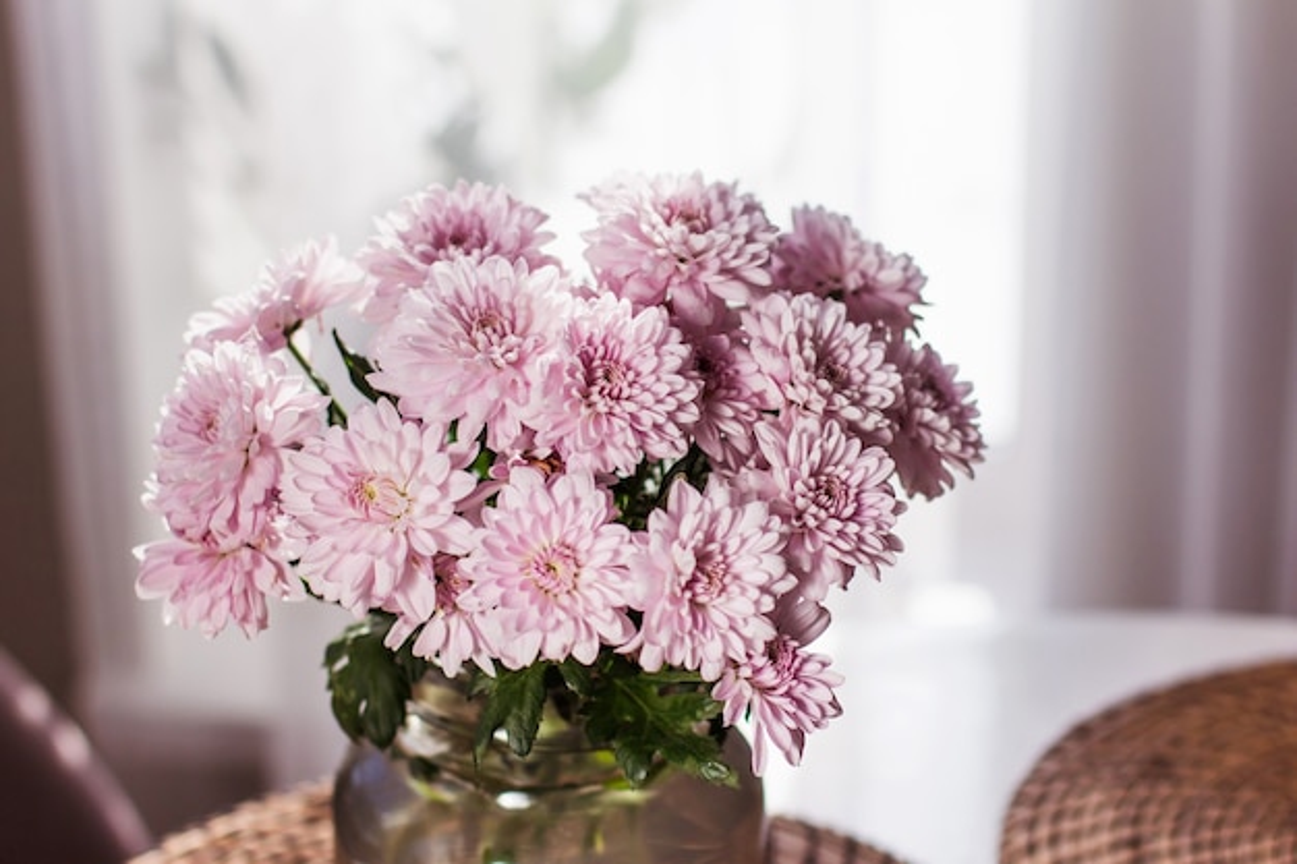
Question: Distance of the pink chrysanthemum flower located at (376, 504) relative to the bouquet of pink chrysanthemums located at (560, 461), in millimetres? Reply in plain English.
Answer: About 58 millimeters apart.

Question: The bouquet of pink chrysanthemums — depth, in millimetres? Reply in plain English.
Answer: 787 millimeters from the camera.

Question: i need the depth for the green leaf located at (655, 722)
Measure in millimetres. Reply in plain English.
Answer: About 822 millimeters from the camera.

Question: Quick one: depth of the flower stem located at (315, 380), in millimetres? Reply in plain English.
Answer: Approximately 831 millimeters.

Question: What's the range from the camera to the pink chrysanthemum flower located at (376, 504), in millimetres? Reply in plain English.
Answer: 769 millimeters, roughly.

